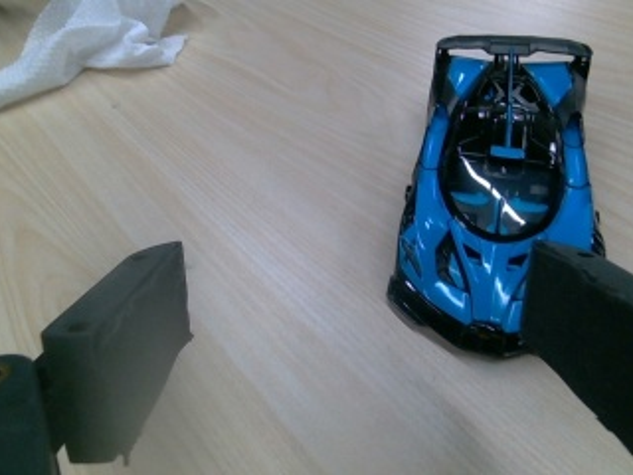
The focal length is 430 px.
Question: Tell me: point (x=489, y=349) or point (x=418, y=56), which is nearer the camera?
Answer: Point (x=489, y=349).

Question: Tell me: point (x=531, y=204) or point (x=402, y=151), which is nearer the camera?
Answer: Point (x=531, y=204).

Question: Tell me: point (x=368, y=185) or point (x=220, y=351), which is nearer the camera?
Answer: Point (x=220, y=351).

